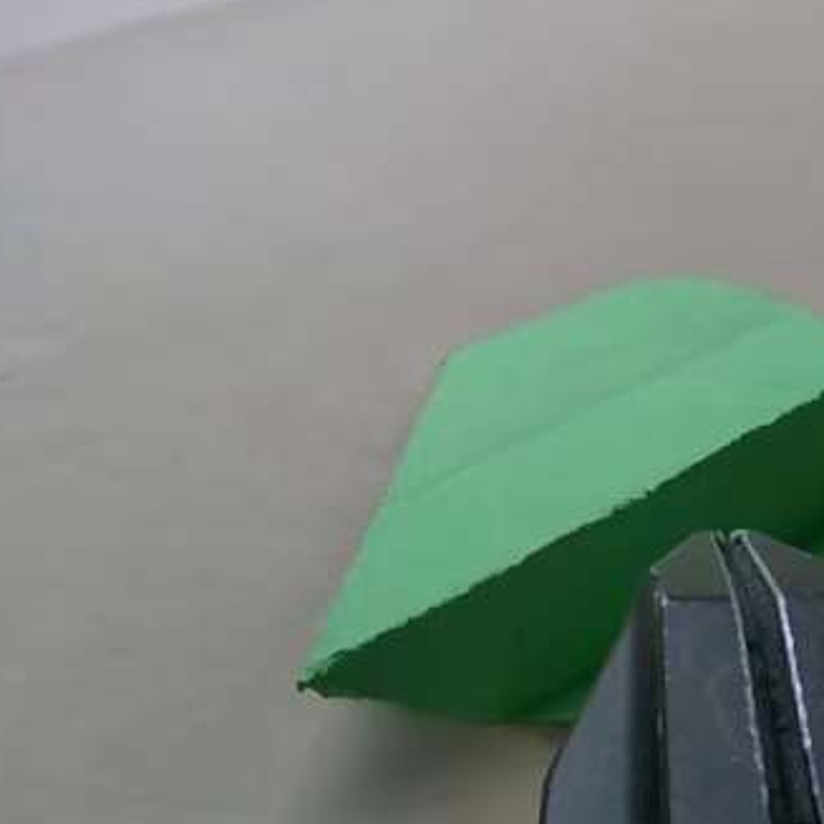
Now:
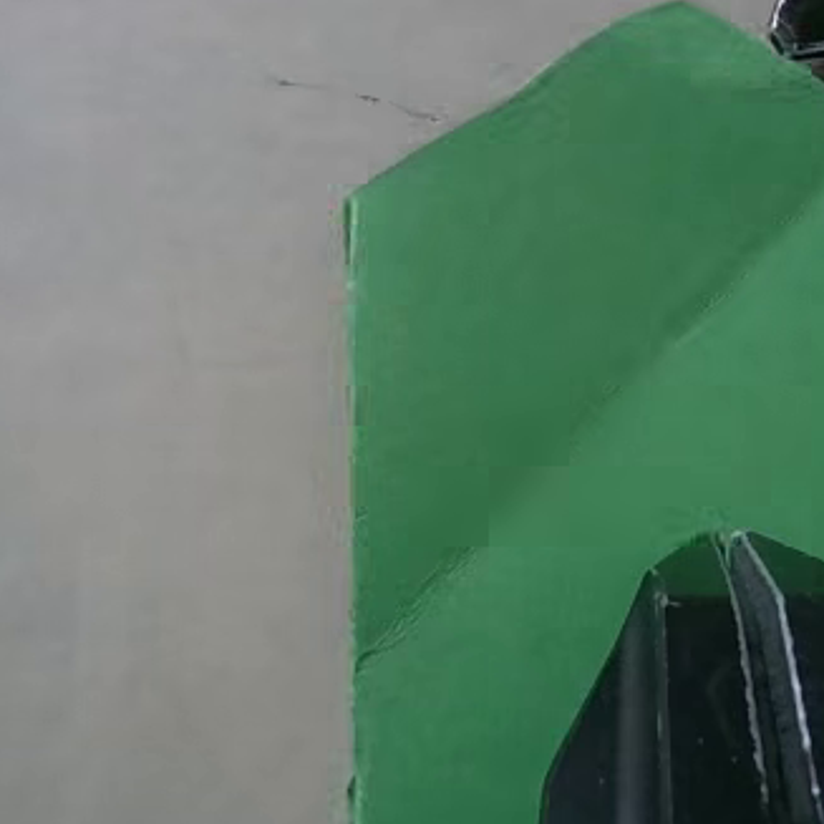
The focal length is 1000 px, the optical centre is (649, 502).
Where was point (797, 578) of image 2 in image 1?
on the gripper
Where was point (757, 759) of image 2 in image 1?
on the gripper
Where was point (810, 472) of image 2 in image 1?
hidden
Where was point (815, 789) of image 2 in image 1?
on the gripper
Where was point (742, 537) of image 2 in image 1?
on the gripper
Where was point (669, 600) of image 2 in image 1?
on the gripper
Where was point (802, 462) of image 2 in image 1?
hidden
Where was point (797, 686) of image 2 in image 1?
on the gripper
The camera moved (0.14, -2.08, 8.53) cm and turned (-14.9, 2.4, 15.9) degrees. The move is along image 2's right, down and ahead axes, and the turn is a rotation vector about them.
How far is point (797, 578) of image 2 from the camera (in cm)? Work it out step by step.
Same point in image 1: it moves with the camera, so can't triangulate
Estimated depth ~ 8.2 cm
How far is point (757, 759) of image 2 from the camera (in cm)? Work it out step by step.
Same point in image 1: it moves with the camera, so can't triangulate
Estimated depth ~ 6.2 cm
